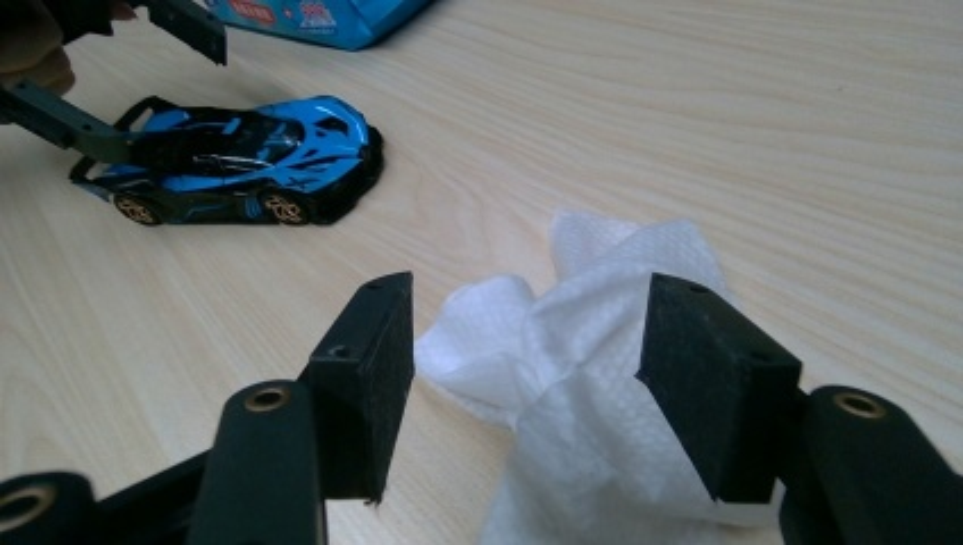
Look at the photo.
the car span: 0.147m
